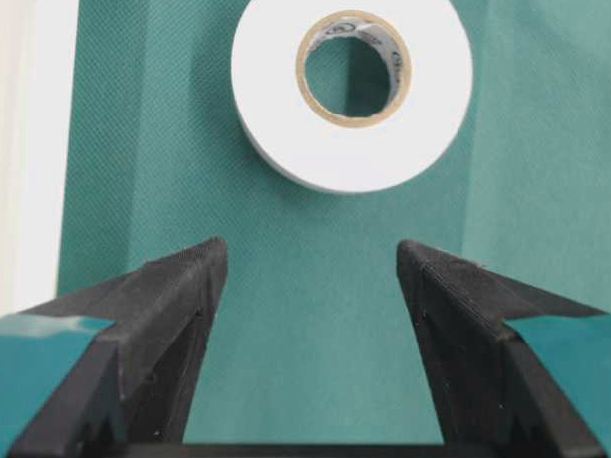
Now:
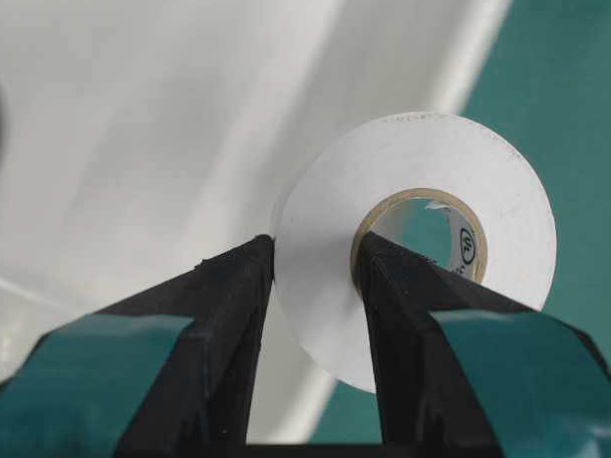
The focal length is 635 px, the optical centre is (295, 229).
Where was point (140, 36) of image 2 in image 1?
out of view
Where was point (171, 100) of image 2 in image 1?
out of view
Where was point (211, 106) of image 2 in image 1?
out of view
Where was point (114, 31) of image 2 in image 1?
out of view
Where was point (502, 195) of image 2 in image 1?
out of view
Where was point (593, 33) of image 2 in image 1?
out of view
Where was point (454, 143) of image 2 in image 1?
out of view
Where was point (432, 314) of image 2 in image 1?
on the gripper
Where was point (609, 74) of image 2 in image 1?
out of view
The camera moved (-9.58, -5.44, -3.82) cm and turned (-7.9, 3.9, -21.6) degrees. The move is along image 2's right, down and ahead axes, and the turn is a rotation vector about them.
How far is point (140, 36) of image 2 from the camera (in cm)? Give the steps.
Same point in image 1: out of view, so can't triangulate
Depth ~ 20.9 cm
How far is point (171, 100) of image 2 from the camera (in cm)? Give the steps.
Same point in image 1: out of view, so can't triangulate
Depth ~ 21.4 cm
